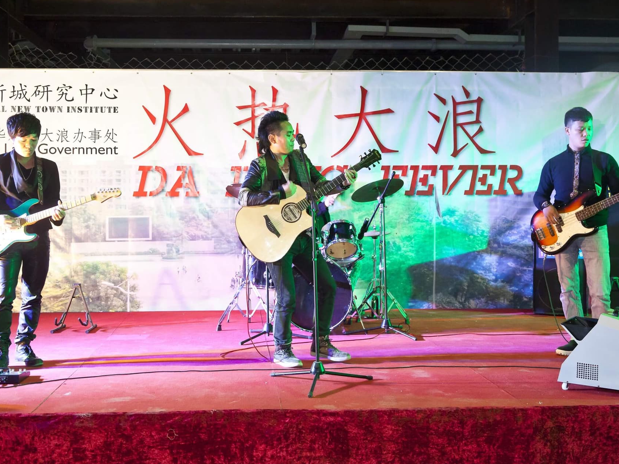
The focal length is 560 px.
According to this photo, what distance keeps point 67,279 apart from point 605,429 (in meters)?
6.20

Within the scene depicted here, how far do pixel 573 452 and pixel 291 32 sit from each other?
25.6 ft

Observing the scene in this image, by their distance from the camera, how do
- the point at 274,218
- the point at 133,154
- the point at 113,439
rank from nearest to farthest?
the point at 113,439, the point at 274,218, the point at 133,154

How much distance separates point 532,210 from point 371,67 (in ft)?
12.8

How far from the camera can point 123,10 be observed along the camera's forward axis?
7.70 meters

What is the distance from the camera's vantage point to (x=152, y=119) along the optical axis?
23.3 ft

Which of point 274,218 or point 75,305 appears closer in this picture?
point 274,218

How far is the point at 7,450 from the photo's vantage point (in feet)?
9.68

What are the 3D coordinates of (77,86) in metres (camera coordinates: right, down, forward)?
(-2.90, -1.82, 7.05)

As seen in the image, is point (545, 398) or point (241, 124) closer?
point (545, 398)

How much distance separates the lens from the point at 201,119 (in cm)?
716

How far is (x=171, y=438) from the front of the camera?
296cm

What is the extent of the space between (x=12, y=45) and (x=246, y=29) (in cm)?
349

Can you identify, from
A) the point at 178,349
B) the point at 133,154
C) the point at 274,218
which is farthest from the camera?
the point at 133,154

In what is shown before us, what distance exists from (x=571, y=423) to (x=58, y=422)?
276 centimetres

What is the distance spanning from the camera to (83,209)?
7125 millimetres

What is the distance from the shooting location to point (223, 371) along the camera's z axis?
4.09 m

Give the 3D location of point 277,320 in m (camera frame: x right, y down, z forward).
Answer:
(-0.24, 0.67, 4.26)

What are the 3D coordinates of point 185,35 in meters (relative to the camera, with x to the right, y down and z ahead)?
(-2.03, -3.22, 9.22)

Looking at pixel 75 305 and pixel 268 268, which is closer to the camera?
pixel 268 268

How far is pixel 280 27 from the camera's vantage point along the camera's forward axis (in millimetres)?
9145

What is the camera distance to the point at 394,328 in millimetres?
5711

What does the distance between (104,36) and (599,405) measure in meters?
8.90
